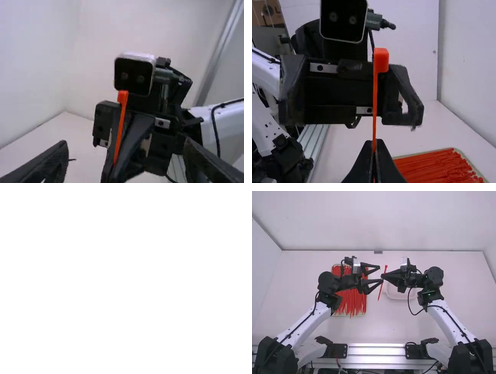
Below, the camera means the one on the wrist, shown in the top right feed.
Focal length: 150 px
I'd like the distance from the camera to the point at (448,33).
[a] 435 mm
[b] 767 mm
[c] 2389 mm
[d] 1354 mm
b
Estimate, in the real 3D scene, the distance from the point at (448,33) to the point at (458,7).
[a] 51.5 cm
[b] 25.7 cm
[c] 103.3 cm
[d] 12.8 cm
d
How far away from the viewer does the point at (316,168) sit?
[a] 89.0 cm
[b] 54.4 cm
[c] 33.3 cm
b
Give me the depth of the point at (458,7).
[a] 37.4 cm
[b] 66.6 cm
b
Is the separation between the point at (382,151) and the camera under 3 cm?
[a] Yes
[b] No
b
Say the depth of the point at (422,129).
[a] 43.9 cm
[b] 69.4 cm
b
